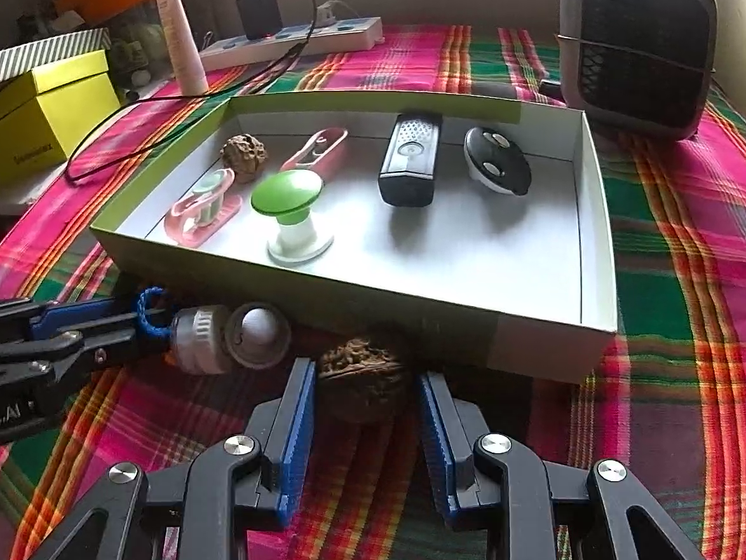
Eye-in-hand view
The physical width of the black remote comes out to 26 millimetres.
Along the camera's viewing axis, the green-topped white knob is 163 millimetres out.
The distance from the camera to the black oval fob is 184 millimetres.
From the camera's viewpoint, the farther of the brown wrinkled walnut and the black remote is the black remote.
